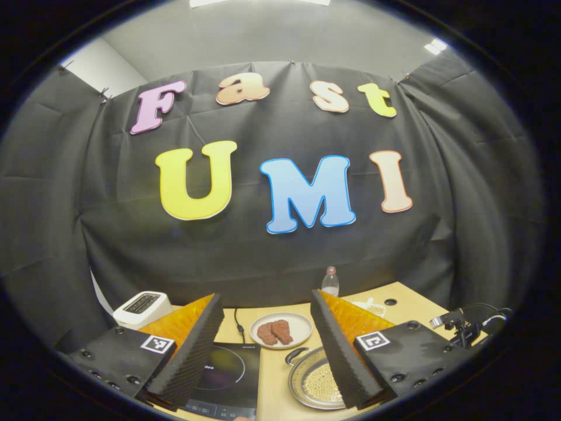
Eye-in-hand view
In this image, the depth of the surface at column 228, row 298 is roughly 687 mm.
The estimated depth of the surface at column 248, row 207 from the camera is 646 mm.
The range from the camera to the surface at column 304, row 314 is 605 mm.
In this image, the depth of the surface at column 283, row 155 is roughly 671 mm.
